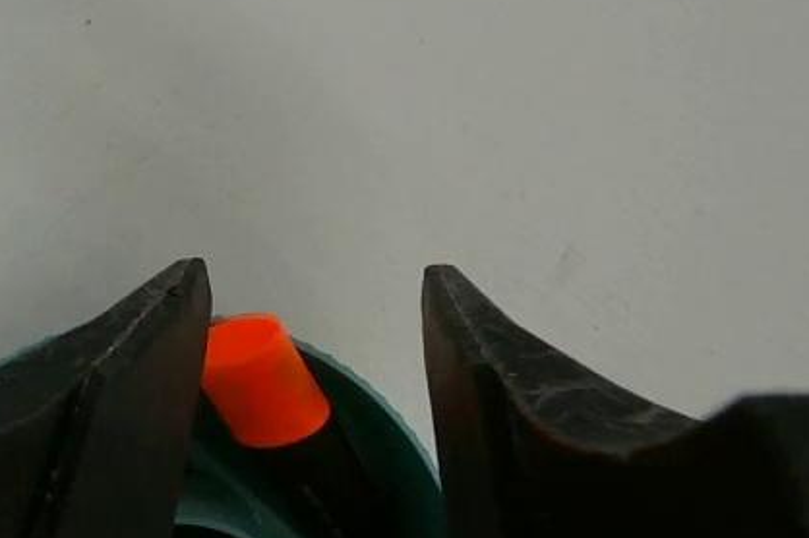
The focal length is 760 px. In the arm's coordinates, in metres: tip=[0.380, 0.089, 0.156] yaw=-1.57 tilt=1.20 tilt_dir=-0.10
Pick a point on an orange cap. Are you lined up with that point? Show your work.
Orange cap: pixel (262, 389)
Spot straight below the gripper: (231, 352)
Gap right in the image ≈ -0.005 m (measured parallel to the ground, though from here the point appears right of the landing spot)
Gap up in the image ≈ -0.020 m
Image right, in the arm's axes = (cos(yaw), sin(yaw)) = (cos(-1.57), sin(-1.57)) = (0.001, -1.000)
Image up, in the arm's axes = (-sin(yaw), cos(yaw)) = (1.000, 0.001)
Move = gap right × image right + gap up × image up = -0.005 × (0.001, -1.000) + (-0.020) × (1.000, 0.001) = (-0.020, 0.005) m
New position = tip + move = (0.380, 0.089) + (-0.020, 0.005) = (0.360, 0.094) m
Length of the move = √((-0.020)² + 0.005²) = 0.021 m
Lined up (within 0.02 m)? 0.021 ≥ 0.02, so no
